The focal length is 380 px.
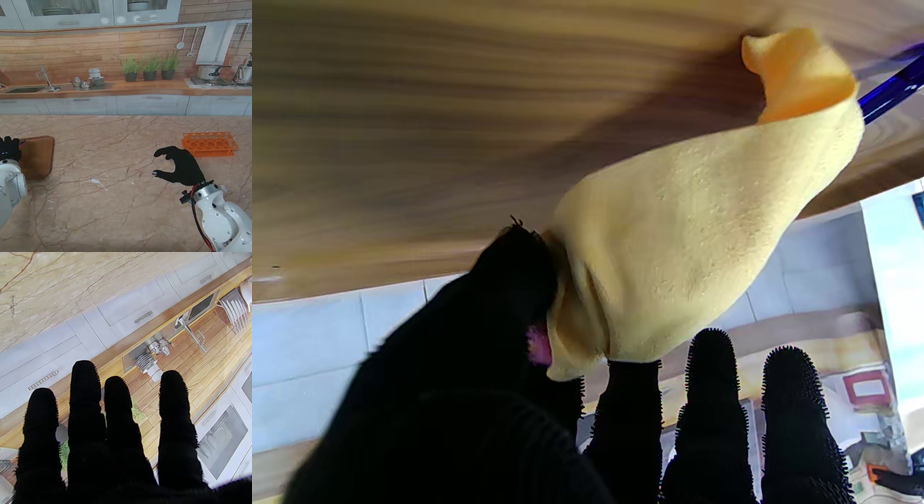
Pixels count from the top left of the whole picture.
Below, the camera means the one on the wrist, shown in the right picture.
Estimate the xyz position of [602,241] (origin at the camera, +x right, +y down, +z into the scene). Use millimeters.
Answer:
(4, -3, 93)

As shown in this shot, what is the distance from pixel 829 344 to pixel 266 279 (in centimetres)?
51.7

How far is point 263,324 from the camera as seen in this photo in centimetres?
32.2

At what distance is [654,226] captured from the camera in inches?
3.54

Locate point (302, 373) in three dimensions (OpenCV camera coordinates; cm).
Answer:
(-22.7, 9.7, 32.1)

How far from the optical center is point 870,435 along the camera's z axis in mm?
404

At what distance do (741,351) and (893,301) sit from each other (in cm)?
16.1

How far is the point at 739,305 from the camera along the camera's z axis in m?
0.440

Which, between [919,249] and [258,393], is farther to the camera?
[919,249]

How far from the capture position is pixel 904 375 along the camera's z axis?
1.209 feet

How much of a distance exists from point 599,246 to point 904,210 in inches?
16.59

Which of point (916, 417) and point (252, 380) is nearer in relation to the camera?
point (252, 380)

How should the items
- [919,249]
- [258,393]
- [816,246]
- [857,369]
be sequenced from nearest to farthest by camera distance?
[258,393], [919,249], [857,369], [816,246]

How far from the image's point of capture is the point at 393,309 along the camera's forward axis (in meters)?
0.348

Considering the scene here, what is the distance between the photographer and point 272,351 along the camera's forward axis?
32.0 centimetres

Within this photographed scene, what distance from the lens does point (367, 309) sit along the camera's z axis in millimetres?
343

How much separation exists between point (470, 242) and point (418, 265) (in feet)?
0.104
